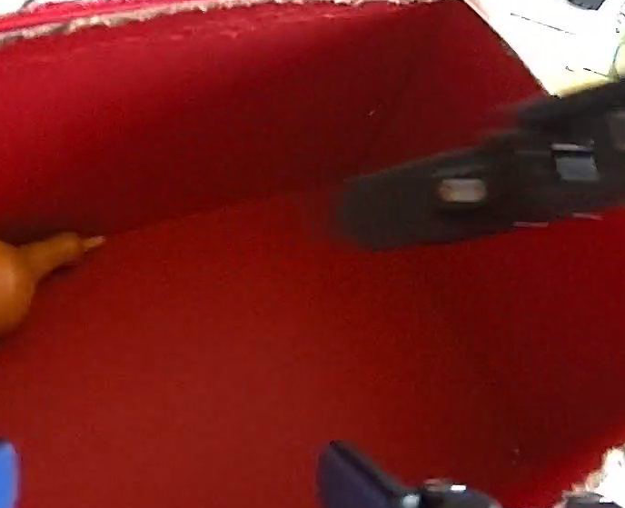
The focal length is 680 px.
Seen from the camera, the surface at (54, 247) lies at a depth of 27.1cm.
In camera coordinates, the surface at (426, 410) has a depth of 31.5cm.
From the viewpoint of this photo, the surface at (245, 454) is 27.5cm away.
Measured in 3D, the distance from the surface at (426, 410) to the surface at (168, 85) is 18.9cm.
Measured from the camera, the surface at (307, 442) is 28.8cm away.
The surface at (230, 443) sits 27.5cm from the camera.
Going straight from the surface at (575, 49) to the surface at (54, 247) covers 52.0cm.
